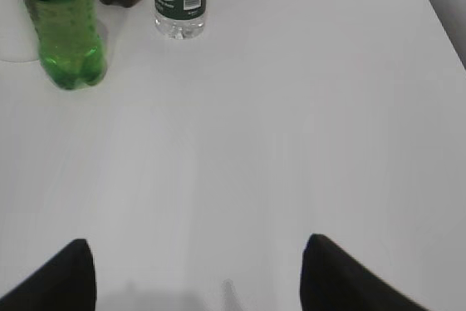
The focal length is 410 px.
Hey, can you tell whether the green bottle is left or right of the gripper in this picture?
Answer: Left
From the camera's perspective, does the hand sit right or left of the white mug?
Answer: Right
